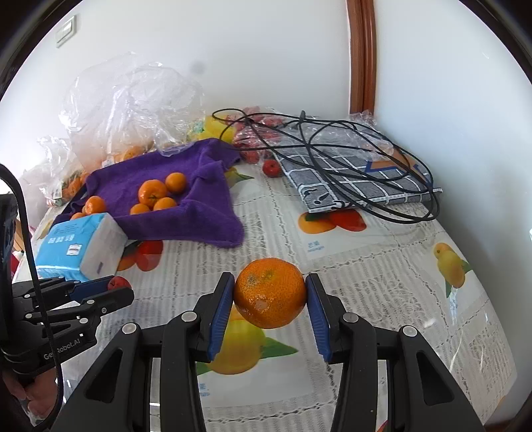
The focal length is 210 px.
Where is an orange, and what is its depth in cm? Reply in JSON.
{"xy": [270, 291], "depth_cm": 10.0}
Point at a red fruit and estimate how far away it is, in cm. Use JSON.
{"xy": [270, 168], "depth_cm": 29.9}
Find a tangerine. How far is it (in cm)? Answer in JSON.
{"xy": [176, 180], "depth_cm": 27.4}
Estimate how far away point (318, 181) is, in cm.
25.5
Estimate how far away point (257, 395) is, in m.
0.111
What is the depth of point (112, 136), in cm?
31.7
